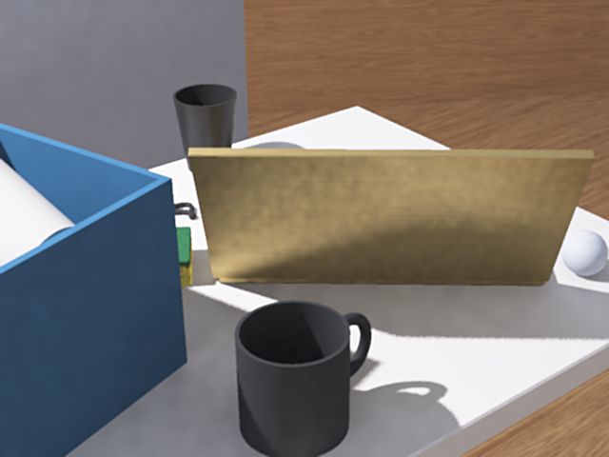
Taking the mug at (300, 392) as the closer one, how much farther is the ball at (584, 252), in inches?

8.8

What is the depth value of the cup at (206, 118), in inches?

42.9

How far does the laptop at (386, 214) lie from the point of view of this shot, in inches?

32.6

